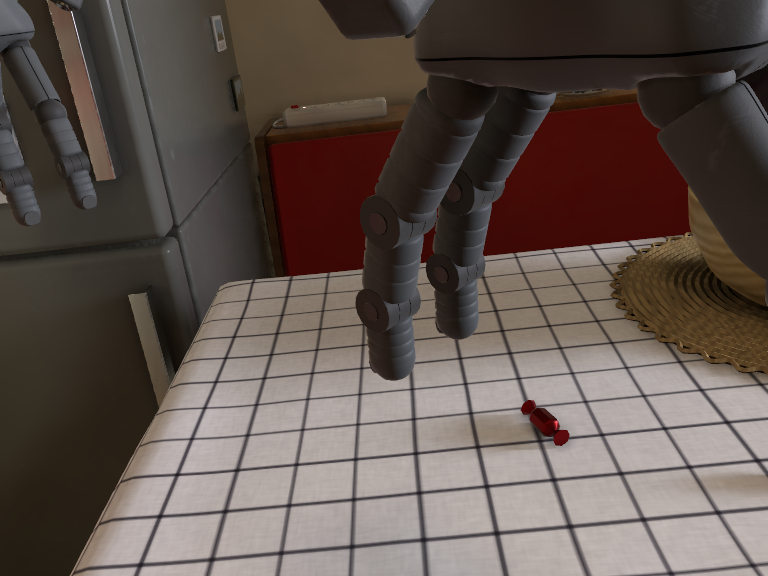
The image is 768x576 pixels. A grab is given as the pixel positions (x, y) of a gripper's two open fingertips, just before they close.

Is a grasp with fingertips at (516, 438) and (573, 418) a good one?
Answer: Yes

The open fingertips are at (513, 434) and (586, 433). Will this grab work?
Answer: Yes

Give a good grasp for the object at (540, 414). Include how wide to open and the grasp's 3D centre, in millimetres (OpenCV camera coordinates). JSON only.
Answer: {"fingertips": [[527, 438], [568, 424]], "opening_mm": 36, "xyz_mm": [122, 107, 540]}

